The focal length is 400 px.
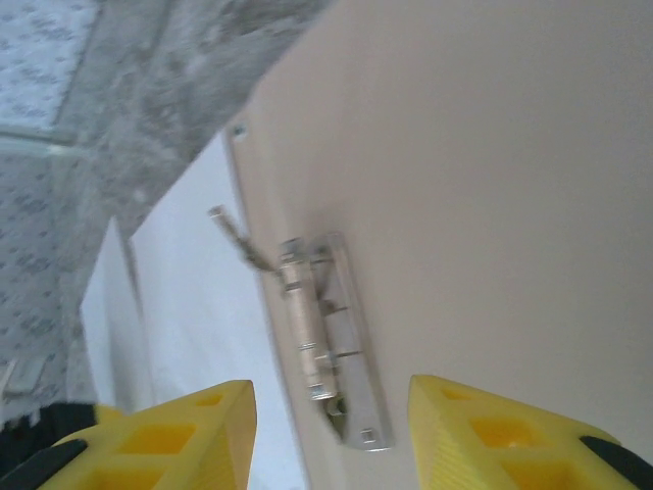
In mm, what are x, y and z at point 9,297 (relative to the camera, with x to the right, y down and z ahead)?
(-561, 92, 695)

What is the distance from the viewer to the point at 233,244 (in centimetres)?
26.4

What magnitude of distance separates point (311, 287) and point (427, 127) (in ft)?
0.31

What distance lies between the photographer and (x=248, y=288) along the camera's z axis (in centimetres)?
25.2

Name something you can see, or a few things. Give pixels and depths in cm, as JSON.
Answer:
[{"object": "clip", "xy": [327, 337], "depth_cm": 20.1}]

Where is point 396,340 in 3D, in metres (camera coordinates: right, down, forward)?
(0.029, 0.041, 0.170)

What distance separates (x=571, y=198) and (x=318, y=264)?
0.384 ft

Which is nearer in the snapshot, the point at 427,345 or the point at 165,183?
the point at 427,345

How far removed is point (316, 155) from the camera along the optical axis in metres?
0.20

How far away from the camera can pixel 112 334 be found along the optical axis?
0.47m

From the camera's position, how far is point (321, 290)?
203 millimetres

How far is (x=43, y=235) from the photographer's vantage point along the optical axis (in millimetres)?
752

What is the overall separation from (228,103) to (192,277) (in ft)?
0.44

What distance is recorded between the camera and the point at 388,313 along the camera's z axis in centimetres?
17.3

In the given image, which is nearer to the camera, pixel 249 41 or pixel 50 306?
pixel 249 41

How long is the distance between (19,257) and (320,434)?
2.502 ft

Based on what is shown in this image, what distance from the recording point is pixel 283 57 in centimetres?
22.4

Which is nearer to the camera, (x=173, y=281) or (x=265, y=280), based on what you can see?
(x=265, y=280)
